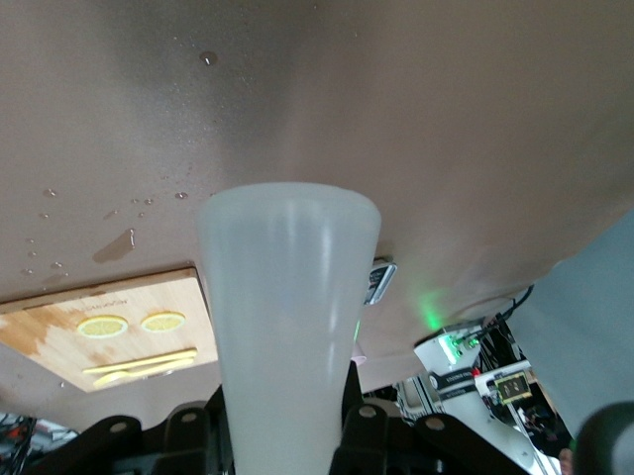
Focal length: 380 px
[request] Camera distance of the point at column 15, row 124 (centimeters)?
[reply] 26.6 cm
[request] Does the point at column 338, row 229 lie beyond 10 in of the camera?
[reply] no
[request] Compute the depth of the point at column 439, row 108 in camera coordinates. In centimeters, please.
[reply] 37.3 cm
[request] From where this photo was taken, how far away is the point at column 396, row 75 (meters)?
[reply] 0.326 m
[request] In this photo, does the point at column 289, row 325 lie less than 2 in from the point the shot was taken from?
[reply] no
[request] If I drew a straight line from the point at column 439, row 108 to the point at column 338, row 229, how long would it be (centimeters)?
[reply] 30.0 cm
